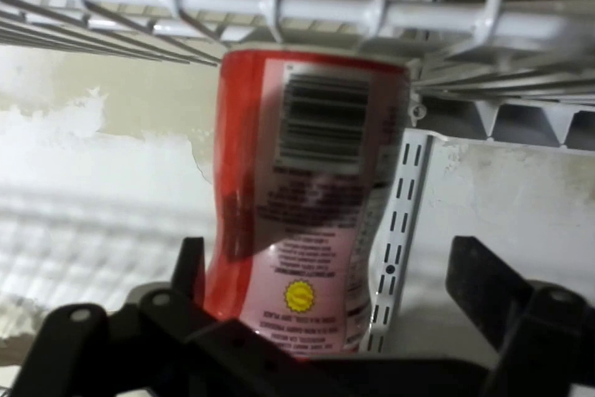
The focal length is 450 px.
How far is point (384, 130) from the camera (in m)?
0.151
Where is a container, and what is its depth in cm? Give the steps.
Pixel: (308, 203)
Endpoints: (214, 195), (382, 211)
Size in pixels = √((382 − 214)² + (211 − 195)²) = 169 px
Real size ≈ 6.1 cm
Depth = focal length × real size / size in pixels = 450 × 6.1 / 169 = 16.2 cm
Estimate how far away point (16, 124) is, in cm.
49.5
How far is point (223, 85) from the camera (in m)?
0.165
